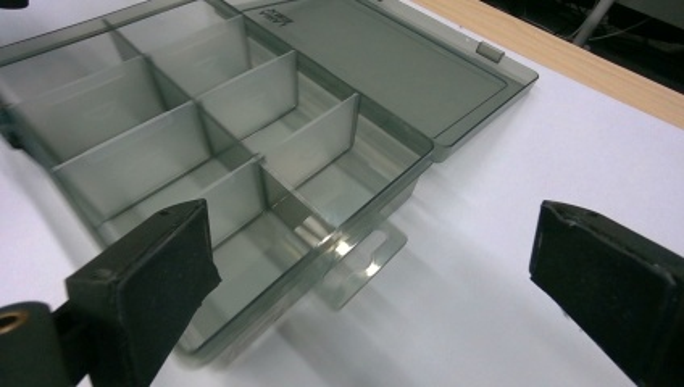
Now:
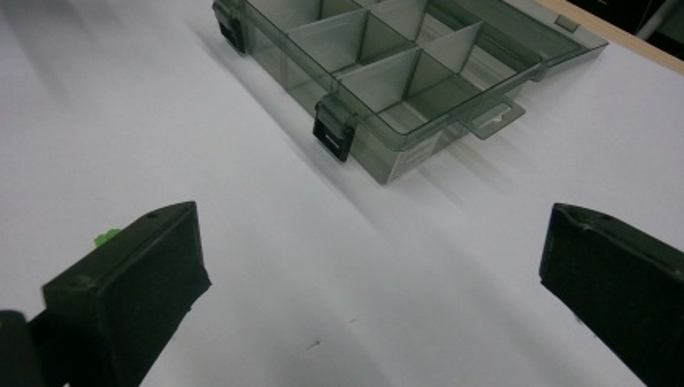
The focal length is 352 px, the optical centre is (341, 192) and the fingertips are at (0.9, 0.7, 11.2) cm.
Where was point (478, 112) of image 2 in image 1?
[335, 257]
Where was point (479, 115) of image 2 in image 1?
[336, 265]
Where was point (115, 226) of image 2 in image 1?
out of view
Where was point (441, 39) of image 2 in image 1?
[296, 133]
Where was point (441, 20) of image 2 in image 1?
[320, 84]
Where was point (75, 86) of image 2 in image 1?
out of view
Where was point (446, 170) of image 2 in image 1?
[315, 320]
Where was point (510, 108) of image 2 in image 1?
[387, 237]
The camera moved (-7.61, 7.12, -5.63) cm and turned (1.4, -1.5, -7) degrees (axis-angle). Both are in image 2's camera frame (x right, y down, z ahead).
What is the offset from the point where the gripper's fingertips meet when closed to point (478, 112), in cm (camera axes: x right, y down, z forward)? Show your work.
Match in image 1: (335, 257)
Lens distortion: small
Corrected for the turn = (335, 257) rotated by (-1.4, 1.5, 7) degrees = (336, 265)
Disparity in y = 265 − 112 = 153 px
Pixels from centre = 265 − 192 = 73 px
Depth = (focal length × move down − pixels from centre × move ahead) ÷ disparity = (352 × 7.12 − 73 × (-5.63)) ÷ 153 = (2506.24 − (-410.99)) ÷ 153 = 2917.23 ÷ 153 = 19.1 cm
Right of the camera = (x − centre x) × depth ÷ focal length = (478 − 341) × 19.1 ÷ 352 = 7.4 cm
Down from the camera = (y − centre y) × depth ÷ focal length = (112 − 192) × 19.1 ÷ 352 = -4.3 cm
From the fingertips = (right, down, depth) − fingertips = (7.4, -4.3, 19.1) − (0.9, 0.7, 11.2) = (6.5, -5.0, 7.9) cm
If I closed now, would that point be between the fingertips? no
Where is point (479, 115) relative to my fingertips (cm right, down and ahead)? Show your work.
Match in image 1: (336, 265)
Lens distortion: small
Corrected for the turn = (336, 265) rotated by (-1.4, 1.5, 7) degrees = (336, 273)
Disparity in y = 273 − 115 = 158 px
Pixels from centre = 273 − 192 = 81 px
Depth = (focal length × move down − pixels from centre × move ahead) ÷ disparity = (352 × 7.12 − 81 × (-5.63)) ÷ 158 = (2506.24 − (-456.03)) ÷ 158 = 2962.27 ÷ 158 = 18.7 cm
Right of the camera = (x − centre x) × depth ÷ focal length = (479 − 341) × 18.7 ÷ 352 = 7.3 cm
Down from the camera = (y − centre y) × depth ÷ focal length = (115 − 192) × 18.7 ÷ 352 = -4.1 cm
From the fingertips = (right, down, depth) − fingertips = (7.3, -4.1, 18.7) − (0.9, 0.7, 11.2) = (6.4, -4.8, 7.5) cm
If I closed now, would that point be between the fingertips? no
